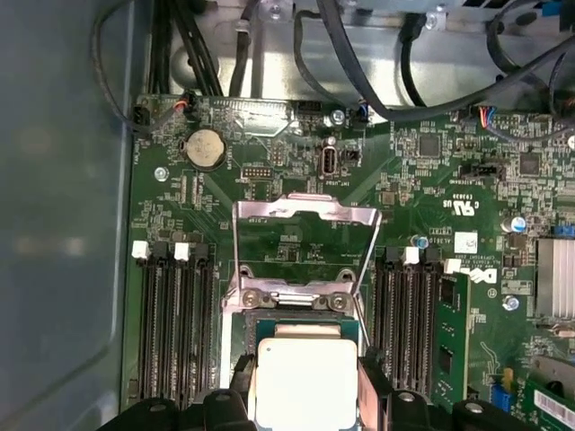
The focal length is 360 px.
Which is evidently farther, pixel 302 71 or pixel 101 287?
pixel 101 287

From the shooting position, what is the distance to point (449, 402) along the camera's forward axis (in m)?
0.173

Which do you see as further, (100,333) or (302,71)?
(100,333)

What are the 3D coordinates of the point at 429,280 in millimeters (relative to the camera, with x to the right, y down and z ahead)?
(77, 32, 190)

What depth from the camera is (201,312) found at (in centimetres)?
19.0

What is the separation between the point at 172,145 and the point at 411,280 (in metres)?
0.149

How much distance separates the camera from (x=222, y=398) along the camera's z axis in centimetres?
10.4

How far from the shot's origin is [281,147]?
196 mm

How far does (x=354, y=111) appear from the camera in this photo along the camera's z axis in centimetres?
19.7

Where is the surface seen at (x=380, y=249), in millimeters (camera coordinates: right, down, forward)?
(51, 16, 195)

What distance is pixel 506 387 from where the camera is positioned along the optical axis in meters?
0.189

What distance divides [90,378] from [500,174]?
235 millimetres

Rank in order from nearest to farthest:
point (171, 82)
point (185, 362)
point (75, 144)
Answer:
point (75, 144)
point (185, 362)
point (171, 82)

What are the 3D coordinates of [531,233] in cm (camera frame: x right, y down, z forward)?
(13.8, 0.8, 19.9)

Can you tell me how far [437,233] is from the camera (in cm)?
19.7

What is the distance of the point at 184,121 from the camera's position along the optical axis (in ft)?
0.637

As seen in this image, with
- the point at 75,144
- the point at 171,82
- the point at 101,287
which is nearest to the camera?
the point at 75,144

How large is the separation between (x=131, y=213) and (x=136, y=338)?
67mm

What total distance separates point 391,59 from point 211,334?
0.622 ft

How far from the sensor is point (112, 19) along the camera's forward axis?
165 millimetres

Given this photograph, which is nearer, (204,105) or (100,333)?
(100,333)

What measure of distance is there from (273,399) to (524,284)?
6.01 inches
